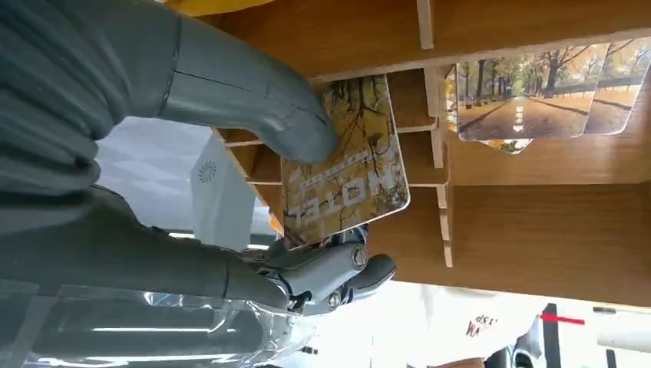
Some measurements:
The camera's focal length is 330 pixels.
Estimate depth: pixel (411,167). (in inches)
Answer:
About 5.8 in
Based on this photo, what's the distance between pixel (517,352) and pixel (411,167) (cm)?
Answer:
About 167.6 cm
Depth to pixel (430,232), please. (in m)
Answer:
About 0.213 m
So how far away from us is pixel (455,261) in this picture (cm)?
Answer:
About 19.7 cm
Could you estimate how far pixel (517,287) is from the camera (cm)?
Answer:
About 17.6 cm
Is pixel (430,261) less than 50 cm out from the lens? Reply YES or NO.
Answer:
YES
